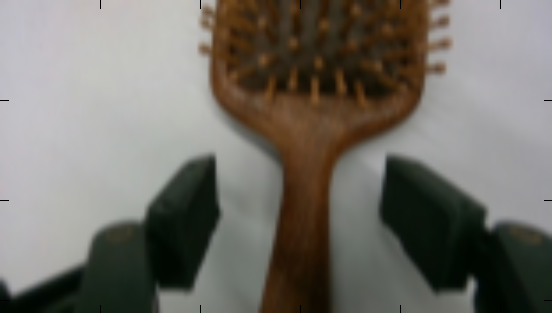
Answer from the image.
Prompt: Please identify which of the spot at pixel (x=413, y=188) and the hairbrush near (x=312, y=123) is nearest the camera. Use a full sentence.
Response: Between the spot at pixel (x=413, y=188) and the hairbrush near (x=312, y=123), the one closer to the camera is the spot at pixel (x=413, y=188).

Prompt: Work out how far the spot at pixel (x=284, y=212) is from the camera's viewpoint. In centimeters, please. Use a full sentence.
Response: The camera's distance to the spot at pixel (x=284, y=212) comes out to 10 centimeters.

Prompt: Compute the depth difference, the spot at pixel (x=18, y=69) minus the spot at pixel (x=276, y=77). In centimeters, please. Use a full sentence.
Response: Measured from the camera, the spot at pixel (x=18, y=69) sits behind the spot at pixel (x=276, y=77) by 3 centimeters.

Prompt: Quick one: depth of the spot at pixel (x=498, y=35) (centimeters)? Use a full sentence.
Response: The camera is separated from the spot at pixel (x=498, y=35) by 12 centimeters.

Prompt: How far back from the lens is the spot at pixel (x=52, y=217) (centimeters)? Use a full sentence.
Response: The spot at pixel (x=52, y=217) appears at a camera distance of 12 centimeters.

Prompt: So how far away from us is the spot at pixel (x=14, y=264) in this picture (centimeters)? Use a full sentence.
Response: The spot at pixel (x=14, y=264) has a depth from the camera of 12 centimeters.

